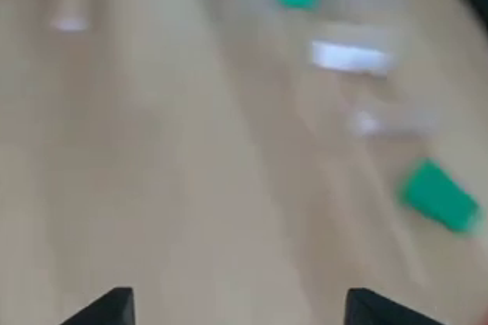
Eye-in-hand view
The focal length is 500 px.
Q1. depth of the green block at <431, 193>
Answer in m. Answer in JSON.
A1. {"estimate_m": 0.394}

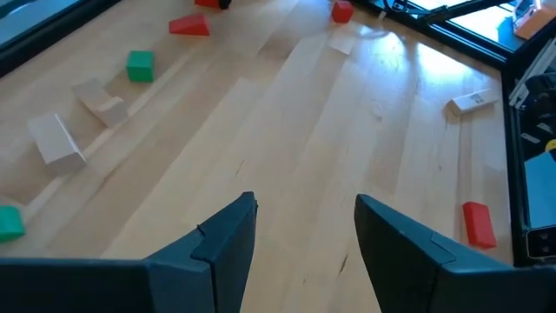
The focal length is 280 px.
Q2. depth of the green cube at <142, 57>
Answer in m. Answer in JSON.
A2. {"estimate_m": 0.399}

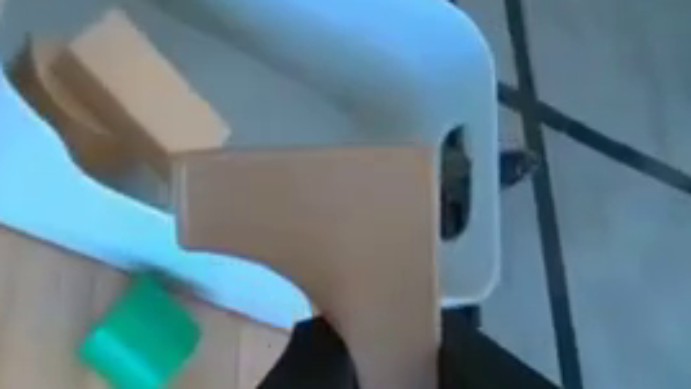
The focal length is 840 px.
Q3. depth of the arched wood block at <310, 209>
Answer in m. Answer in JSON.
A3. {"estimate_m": 0.099}

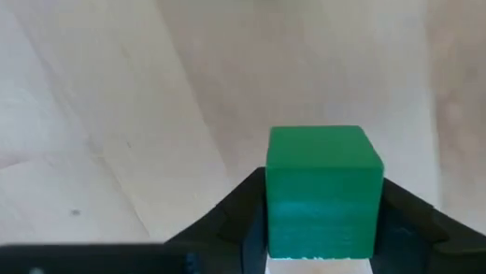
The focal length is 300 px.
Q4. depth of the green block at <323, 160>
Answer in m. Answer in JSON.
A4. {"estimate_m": 0.078}

